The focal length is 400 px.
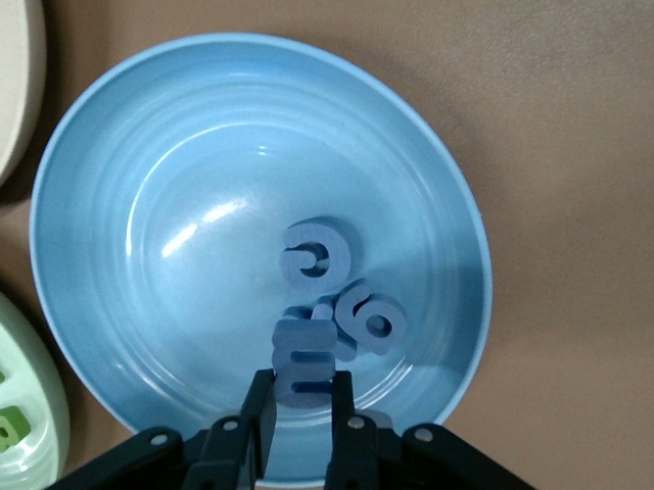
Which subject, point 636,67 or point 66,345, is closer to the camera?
point 636,67

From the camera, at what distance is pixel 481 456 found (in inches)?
3.92

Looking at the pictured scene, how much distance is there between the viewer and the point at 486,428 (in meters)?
0.189

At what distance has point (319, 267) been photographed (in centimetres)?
17.2

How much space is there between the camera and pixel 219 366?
202 millimetres

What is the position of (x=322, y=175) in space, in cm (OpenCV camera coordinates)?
(-0.3, -3.0, 16.5)

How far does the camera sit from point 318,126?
15.7 cm

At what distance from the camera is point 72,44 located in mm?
174

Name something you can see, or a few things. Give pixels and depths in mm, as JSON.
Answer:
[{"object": "blue letter", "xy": [304, 370], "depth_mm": 146}]

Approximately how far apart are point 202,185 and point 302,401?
0.102m

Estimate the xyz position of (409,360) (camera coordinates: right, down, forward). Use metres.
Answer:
(0.035, 0.051, 0.175)

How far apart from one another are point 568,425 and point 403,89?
168mm

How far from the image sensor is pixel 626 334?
0.538 feet

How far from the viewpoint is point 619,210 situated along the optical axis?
15.2 cm

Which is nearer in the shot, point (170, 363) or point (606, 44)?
point (606, 44)

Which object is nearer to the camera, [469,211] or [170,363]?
[469,211]

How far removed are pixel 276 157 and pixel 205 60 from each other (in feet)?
0.146

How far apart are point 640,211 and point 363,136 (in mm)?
110
